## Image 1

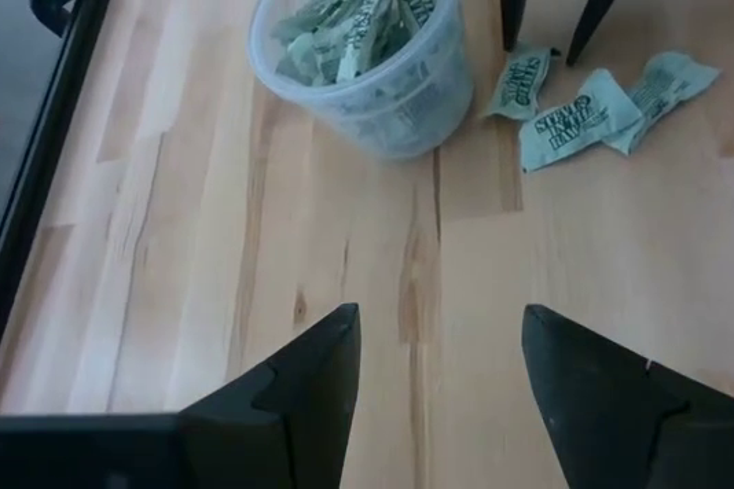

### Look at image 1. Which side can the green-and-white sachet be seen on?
right

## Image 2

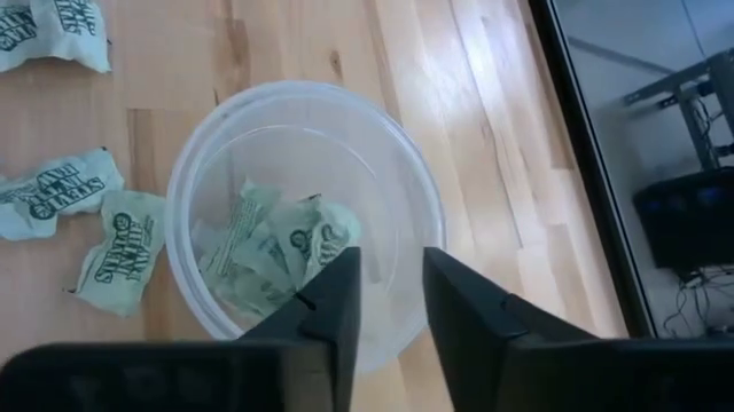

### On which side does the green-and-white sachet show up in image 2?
left

